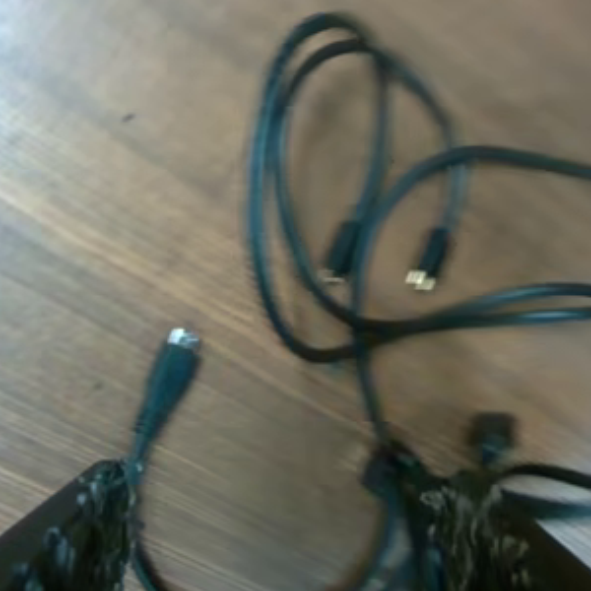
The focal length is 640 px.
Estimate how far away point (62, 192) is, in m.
0.249
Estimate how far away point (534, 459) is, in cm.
30.9
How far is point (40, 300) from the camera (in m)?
0.248
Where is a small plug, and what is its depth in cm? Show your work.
Pixel: (422, 274)
Edges: (417, 287), (448, 230)
Apparent size = √((448 - 417)² + (287 - 230)²) = 65 px
True size ≈ 3.0 cm
Depth = focal length × true size / apparent size = 640 × 3.0 / 65 = 29.5 cm
